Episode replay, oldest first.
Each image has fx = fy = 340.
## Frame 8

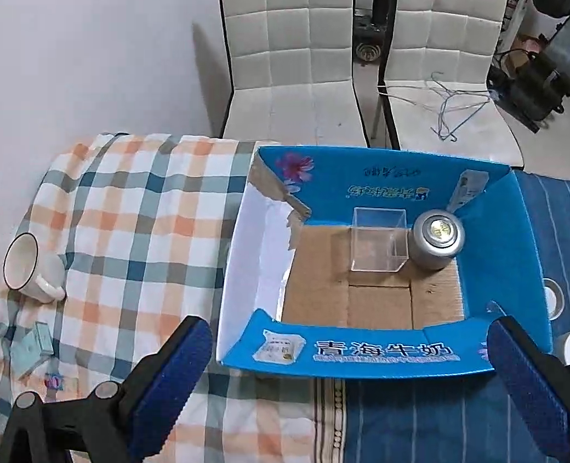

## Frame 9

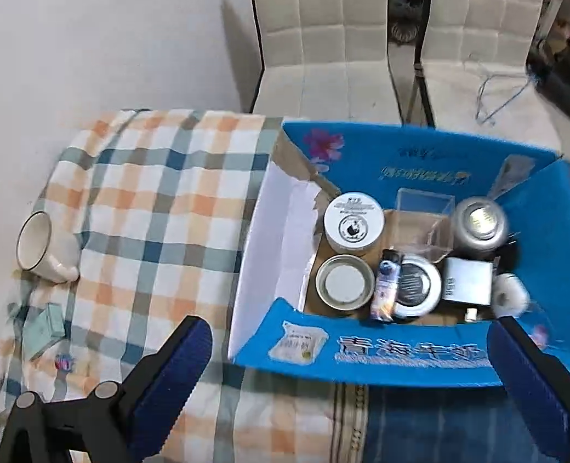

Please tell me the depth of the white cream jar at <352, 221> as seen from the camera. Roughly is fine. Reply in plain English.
In this image, the depth of the white cream jar at <352, 221> is roughly 0.37 m.

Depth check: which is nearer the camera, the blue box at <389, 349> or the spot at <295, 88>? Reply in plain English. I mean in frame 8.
When the blue box at <389, 349> and the spot at <295, 88> are compared by distance to the camera, the closer is the blue box at <389, 349>.

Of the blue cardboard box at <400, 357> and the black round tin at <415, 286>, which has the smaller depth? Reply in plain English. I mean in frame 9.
In the depth comparison of the blue cardboard box at <400, 357> and the black round tin at <415, 286>, the closer one is the blue cardboard box.

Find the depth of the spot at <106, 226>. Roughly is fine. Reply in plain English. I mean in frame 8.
The z-distance from the camera to the spot at <106, 226> is 0.49 m.

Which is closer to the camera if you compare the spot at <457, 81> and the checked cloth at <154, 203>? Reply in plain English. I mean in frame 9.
In the comparison between the spot at <457, 81> and the checked cloth at <154, 203>, the closer to the camera is the checked cloth at <154, 203>.

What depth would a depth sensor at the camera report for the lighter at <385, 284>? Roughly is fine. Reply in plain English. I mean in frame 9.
The camera sees the lighter at <385, 284> at a depth of 0.34 m.

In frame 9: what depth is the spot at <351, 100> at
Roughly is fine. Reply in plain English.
The picture puts the spot at <351, 100> at a depth of 0.89 m.

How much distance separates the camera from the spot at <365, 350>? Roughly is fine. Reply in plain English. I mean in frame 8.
Along the camera's viewing axis, the spot at <365, 350> is 0.33 m out.

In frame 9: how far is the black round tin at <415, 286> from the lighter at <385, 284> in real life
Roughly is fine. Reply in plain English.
The distance from the lighter at <385, 284> to the black round tin at <415, 286> is 0.04 m.

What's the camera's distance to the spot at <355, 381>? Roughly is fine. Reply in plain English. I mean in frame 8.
Looking through the camera, the spot at <355, 381> is about 0.38 m away.

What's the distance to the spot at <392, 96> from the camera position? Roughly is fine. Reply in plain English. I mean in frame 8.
Along the camera's viewing axis, the spot at <392, 96> is 0.98 m out.

